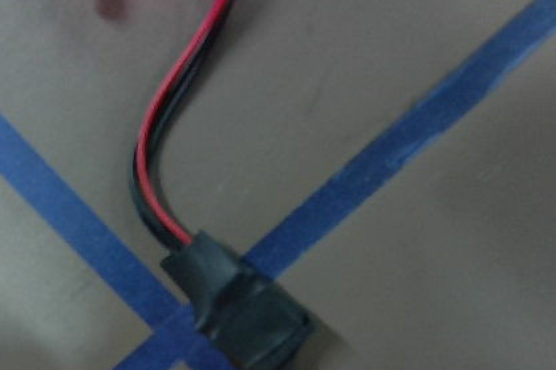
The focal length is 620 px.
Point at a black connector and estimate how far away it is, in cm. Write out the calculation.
Position in the image: (252, 321)
Endpoints: (182, 249), (289, 358)
Span in pixels = √((289 - 182)² + (358 - 249)²) = 153 px
Physical span ≈ 3.5 cm
Depth = focal length × physical span / span in pixels = 620 × 3.5 / 153 = 14.2 cm
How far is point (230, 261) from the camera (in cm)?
14.1
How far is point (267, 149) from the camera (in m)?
0.148
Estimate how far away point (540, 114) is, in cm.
14.9
